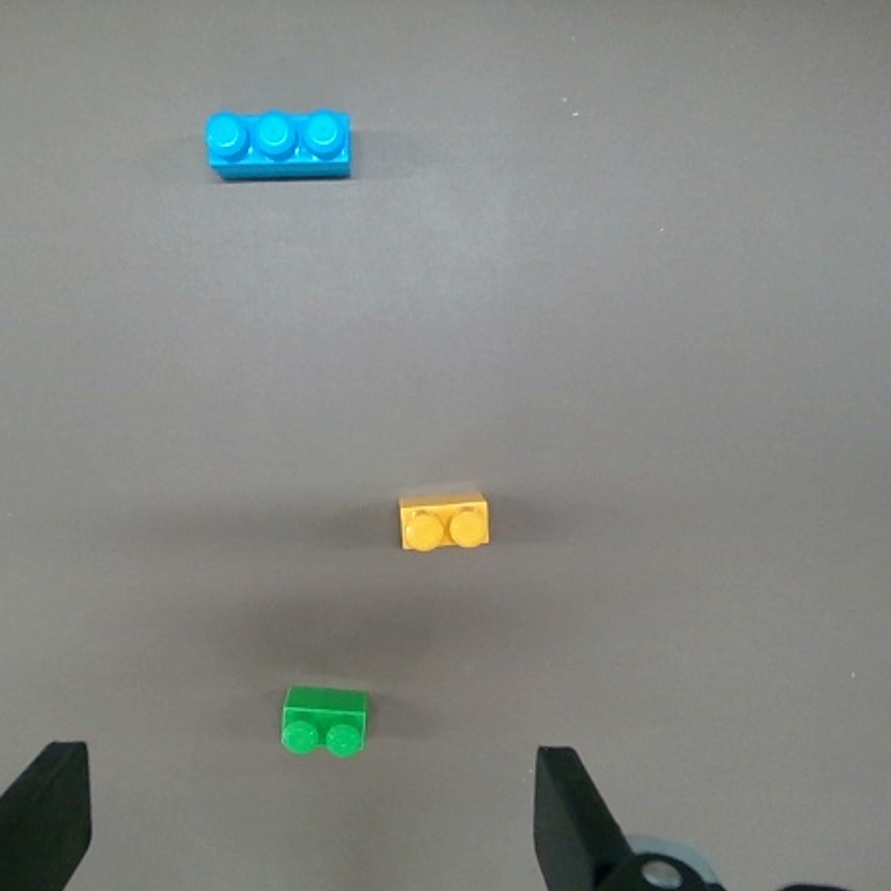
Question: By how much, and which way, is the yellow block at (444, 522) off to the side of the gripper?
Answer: 6.7 cm to the right.

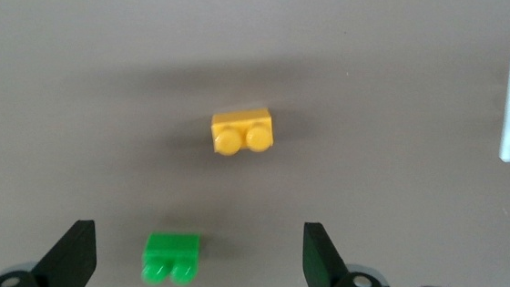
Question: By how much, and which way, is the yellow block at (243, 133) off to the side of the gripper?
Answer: 3.1 cm to the right.

